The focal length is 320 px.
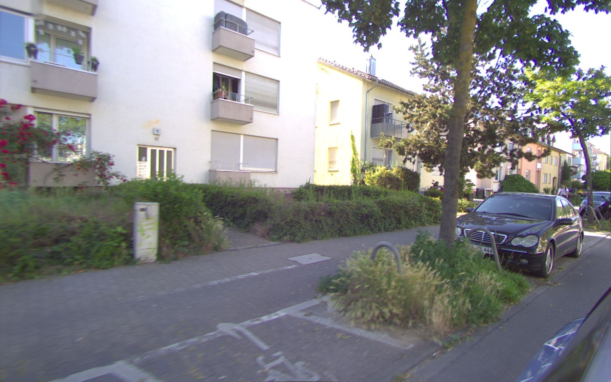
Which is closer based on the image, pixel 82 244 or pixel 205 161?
pixel 82 244

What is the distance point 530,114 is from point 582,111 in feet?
16.1

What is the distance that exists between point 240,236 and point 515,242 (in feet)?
18.0

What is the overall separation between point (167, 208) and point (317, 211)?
3613mm

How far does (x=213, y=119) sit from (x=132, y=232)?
359 inches

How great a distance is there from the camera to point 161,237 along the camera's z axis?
220 inches

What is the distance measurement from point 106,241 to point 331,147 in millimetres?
18436

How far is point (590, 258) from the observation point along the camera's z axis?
7013mm

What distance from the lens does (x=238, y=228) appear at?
27.9 feet

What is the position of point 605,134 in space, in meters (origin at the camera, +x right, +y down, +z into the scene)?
(13.31, -2.23, 13.84)

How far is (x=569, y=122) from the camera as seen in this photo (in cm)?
1377

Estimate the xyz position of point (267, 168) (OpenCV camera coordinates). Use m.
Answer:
(-1.68, -0.92, 15.65)

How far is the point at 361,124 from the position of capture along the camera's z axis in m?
20.1

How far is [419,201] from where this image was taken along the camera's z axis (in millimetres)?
10903

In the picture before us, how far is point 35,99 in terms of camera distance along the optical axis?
983cm

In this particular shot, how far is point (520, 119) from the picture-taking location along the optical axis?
17.3 meters

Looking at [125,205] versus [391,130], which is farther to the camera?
[391,130]

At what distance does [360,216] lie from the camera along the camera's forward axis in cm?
883

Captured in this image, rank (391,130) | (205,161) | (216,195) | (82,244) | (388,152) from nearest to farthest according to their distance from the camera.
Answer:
(82,244) < (216,195) < (205,161) < (391,130) < (388,152)

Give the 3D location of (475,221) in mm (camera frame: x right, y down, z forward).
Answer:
(3358, 633, 6079)

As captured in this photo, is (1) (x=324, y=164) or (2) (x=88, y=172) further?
(1) (x=324, y=164)

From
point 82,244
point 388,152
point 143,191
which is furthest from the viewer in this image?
point 388,152

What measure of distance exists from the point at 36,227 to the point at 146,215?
5.09 feet
